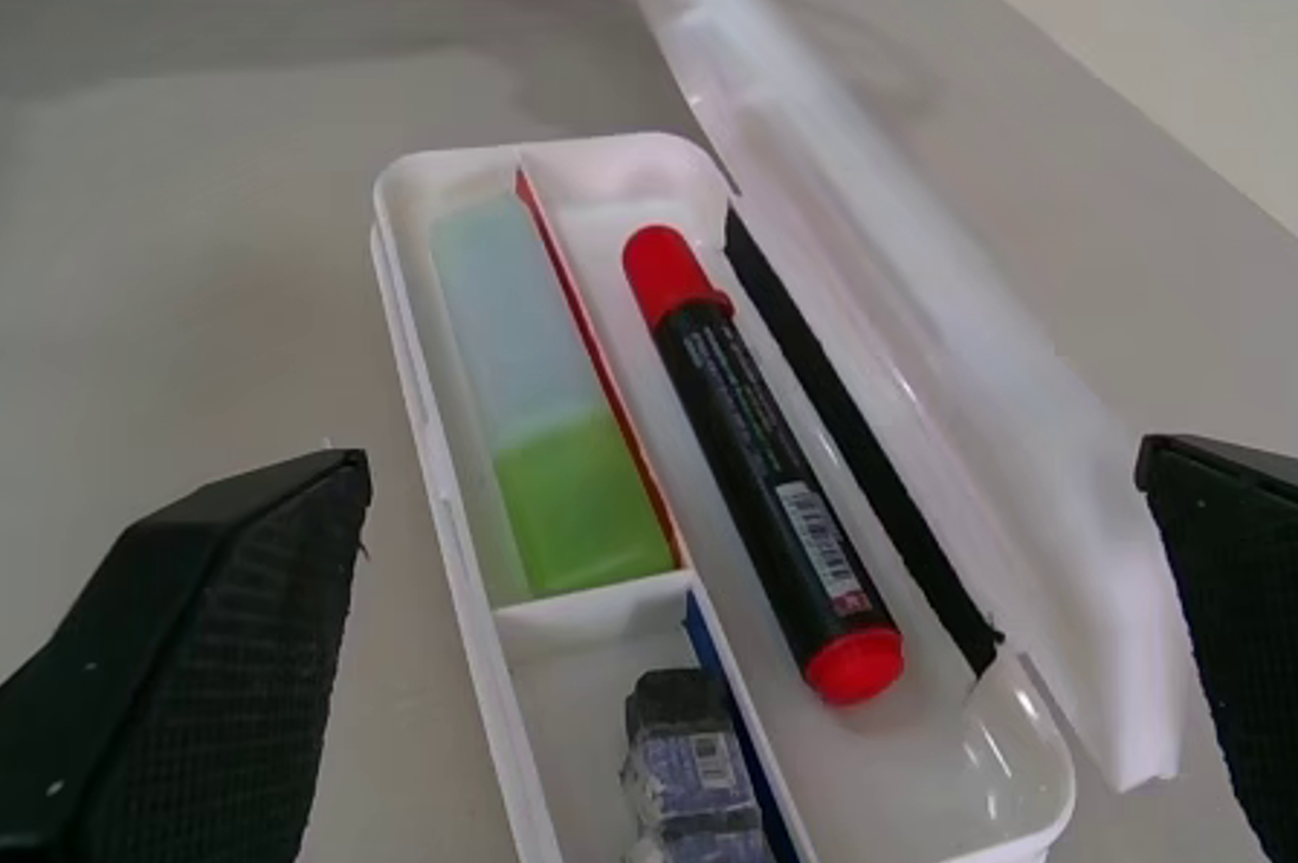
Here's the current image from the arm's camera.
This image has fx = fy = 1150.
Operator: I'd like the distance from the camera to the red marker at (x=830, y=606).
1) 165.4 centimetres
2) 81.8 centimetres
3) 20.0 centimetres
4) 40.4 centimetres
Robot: 3) 20.0 centimetres
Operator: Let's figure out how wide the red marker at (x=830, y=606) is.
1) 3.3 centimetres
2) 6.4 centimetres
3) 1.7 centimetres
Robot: 3) 1.7 centimetres
